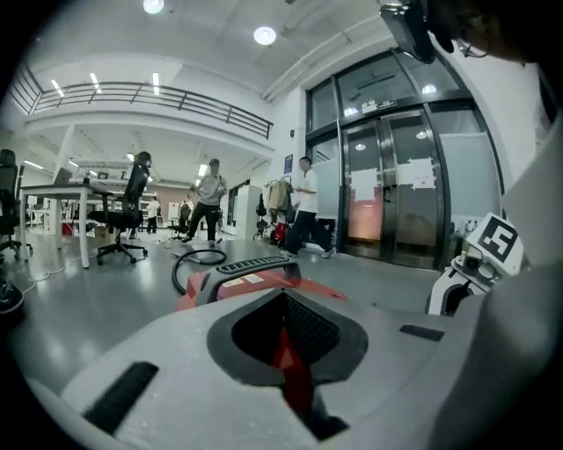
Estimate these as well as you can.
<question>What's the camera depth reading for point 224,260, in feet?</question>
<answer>5.1 feet</answer>
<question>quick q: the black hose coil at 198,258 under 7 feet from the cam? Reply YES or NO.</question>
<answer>YES</answer>
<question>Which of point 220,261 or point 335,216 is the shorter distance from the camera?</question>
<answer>point 220,261</answer>
